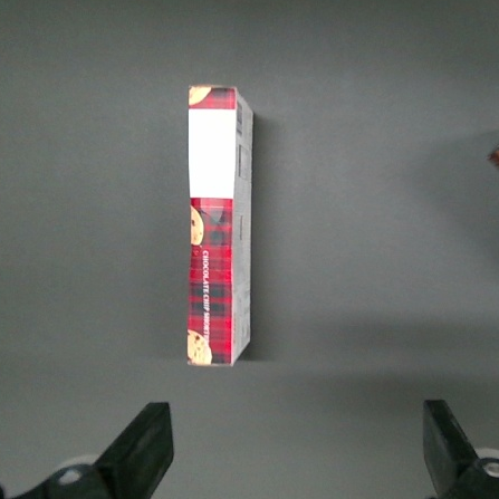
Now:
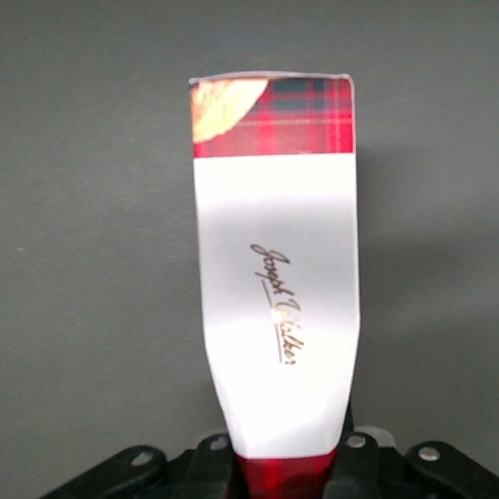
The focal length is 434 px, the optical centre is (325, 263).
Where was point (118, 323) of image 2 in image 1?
[171, 173]
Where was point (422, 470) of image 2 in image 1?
on the gripper
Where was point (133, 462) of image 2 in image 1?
on the gripper
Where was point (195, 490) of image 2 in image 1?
on the gripper
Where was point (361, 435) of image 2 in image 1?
on the gripper
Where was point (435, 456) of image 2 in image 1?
on the gripper
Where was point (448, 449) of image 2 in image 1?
on the gripper
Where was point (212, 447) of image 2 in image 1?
on the gripper
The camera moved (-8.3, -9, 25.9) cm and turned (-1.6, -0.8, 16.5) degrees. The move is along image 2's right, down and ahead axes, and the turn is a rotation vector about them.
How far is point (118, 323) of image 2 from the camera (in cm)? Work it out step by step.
In image 1: (171, 173)
Lens distortion: small
With the camera's turn undone = (171, 173) rotated by (1.6, 0.8, -16.5) degrees = (156, 208)
Shift in y = 208 - 323 = -115 px
Pixels from centre = 208 - 263 = -55 px
Depth = (focal length × move down - pixels from centre × move ahead) / shift = (434 × (-9) - (-55) × 25.9) / (-115) = (-3906 - (-1424.5)) / (-115) = -2481.5 / (-115) = 21.6 cm
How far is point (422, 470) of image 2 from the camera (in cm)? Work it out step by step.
In image 1: it moves with the camera, so can't triangulate
Depth ≈ 10.2 cm
